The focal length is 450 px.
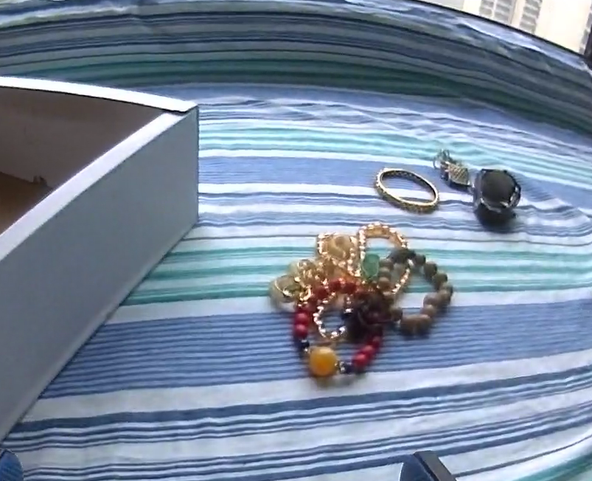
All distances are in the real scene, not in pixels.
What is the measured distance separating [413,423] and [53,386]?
215 mm

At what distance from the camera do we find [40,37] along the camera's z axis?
51.5 centimetres

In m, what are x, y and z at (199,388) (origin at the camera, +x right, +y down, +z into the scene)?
(-0.054, 0.084, 0.245)

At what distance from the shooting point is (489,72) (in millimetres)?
698

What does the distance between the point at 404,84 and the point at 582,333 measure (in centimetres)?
47.1

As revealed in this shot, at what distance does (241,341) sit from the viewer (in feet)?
0.91

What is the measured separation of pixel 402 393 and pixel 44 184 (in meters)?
0.35

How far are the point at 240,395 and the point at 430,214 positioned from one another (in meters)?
0.26

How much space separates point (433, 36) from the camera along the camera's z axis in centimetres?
65.5

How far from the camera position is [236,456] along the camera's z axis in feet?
0.71

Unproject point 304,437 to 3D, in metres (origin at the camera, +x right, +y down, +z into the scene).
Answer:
(0.007, 0.105, 0.232)

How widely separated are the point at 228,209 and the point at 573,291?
1.082ft

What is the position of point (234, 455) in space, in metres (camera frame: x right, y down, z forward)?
(-0.030, 0.111, 0.216)

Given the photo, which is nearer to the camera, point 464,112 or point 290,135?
point 290,135

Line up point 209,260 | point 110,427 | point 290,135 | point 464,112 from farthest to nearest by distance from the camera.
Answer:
1. point 464,112
2. point 290,135
3. point 209,260
4. point 110,427

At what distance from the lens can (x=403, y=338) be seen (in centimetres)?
30.0

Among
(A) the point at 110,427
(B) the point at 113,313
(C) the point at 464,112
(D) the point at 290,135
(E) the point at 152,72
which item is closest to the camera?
(A) the point at 110,427

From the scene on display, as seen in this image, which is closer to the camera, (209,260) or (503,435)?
(503,435)

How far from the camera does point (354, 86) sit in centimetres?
66.3

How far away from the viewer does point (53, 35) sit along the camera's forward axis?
0.52m

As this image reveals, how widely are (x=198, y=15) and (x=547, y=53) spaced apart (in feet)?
2.07

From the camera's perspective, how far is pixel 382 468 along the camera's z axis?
0.22 m

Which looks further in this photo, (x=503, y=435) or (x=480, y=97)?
(x=480, y=97)
